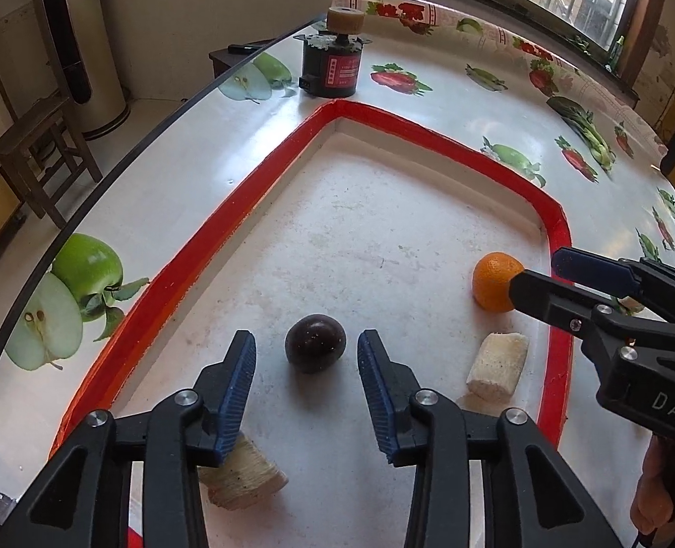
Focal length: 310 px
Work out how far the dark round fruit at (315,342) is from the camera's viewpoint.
126 mm.
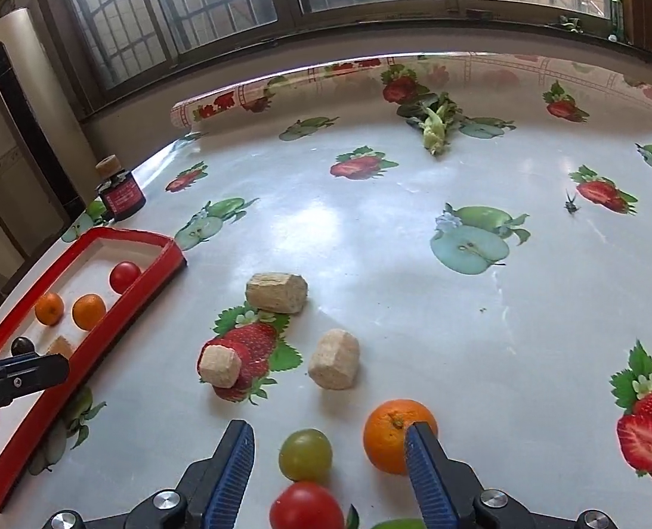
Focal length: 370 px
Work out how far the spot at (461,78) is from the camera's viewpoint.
517 mm.
